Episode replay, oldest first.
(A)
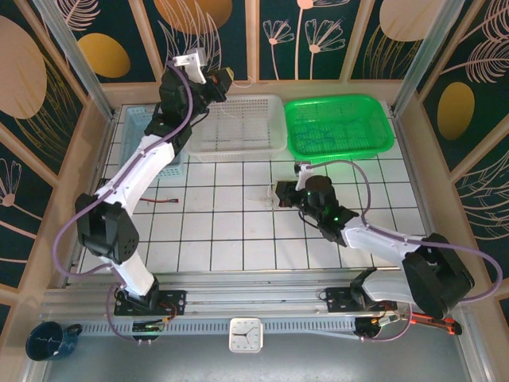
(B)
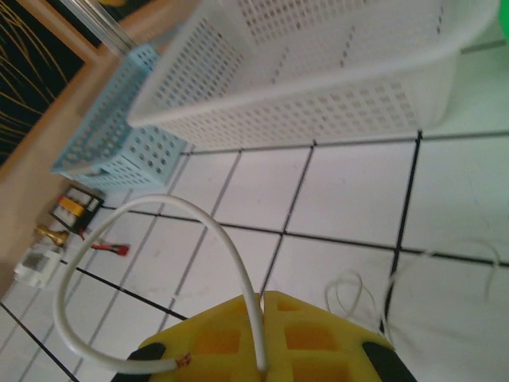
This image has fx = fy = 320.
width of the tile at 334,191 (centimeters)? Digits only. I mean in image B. 9.4
